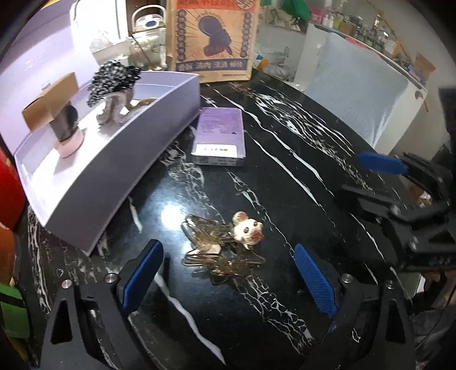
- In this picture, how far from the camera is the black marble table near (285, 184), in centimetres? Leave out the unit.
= 16.6
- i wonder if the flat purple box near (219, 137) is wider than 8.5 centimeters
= no
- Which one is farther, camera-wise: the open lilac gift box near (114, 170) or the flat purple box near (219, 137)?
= flat purple box
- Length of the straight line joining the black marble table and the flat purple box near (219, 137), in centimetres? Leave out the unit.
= 8.2
